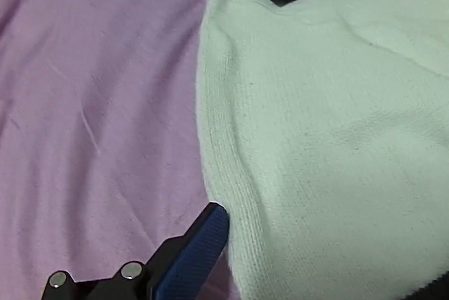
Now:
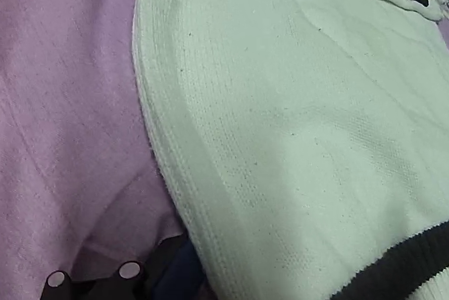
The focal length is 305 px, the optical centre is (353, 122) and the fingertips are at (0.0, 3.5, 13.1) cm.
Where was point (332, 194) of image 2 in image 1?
[399, 197]
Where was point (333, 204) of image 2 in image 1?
[400, 206]
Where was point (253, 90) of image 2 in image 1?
[309, 116]
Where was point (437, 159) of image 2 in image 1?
out of view
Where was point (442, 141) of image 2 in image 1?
out of view
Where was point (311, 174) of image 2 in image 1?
[373, 181]
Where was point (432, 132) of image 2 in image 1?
out of view
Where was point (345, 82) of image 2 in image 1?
[413, 83]
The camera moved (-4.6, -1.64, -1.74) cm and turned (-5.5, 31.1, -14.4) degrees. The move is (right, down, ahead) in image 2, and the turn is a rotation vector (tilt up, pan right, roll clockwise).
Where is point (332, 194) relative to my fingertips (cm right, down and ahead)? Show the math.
Same point in image 1: (399, 197)
Lens distortion: small
With the camera's turn undone = (399, 197) rotated by (5.5, -31.1, 14.4) degrees = (210, 159)
Disparity in x = 210 - 332 = -122 px
Pixels from centre = 210 - 353 = -143 px
Depth = (focal length · move right - pixels from centre · move ahead) / disparity = (305 · (-4.6) - (-143) · (-1.74)) / (-122) = (-1403 - 248.82) / (-122) = -1651.82 / (-122) = 13.5 cm
Right of the camera = (x - centre x) · depth / focal length = (332 - 353) · 13.5 / 305 = -0.9 cm
Down from the camera = (y - centre y) · depth / focal length = (194 - 122) · 13.5 / 305 = 3.2 cm
Offset = (right, down, depth) - fingertips = (-0.9, 3.2, 13.5) - (0.0, 3.5, 13.1) = (-0.9, -0.3, 0.4) cm
If I closed now, would that point be between the fingertips? maybe
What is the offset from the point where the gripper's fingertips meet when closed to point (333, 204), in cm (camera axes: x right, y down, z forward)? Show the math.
Same point in image 1: (400, 206)
Lens distortion: small
With the camera's turn undone = (400, 206) rotated by (5.5, -31.1, 14.4) degrees = (209, 168)
Disparity in x = 209 - 333 = -124 px
Pixels from centre = 209 - 353 = -144 px
Depth = (focal length · move right - pixels from centre · move ahead) / disparity = (305 · (-4.6) - (-144) · (-1.74)) / (-124) = (-1403 - 250.56) / (-124) = -1653.56 / (-124) = 13.3 cm
Right of the camera = (x - centre x) · depth / focal length = (333 - 353) · 13.3 / 305 = -0.9 cm
Down from the camera = (y - centre y) · depth / focal length = (204 - 122) · 13.3 / 305 = 3.6 cm
Offset = (right, down, depth) - fingertips = (-0.9, 3.6, 13.3) - (0.0, 3.5, 13.1) = (-0.9, 0.1, 0.2) cm
If I closed now, would that point be between the fingertips? yes
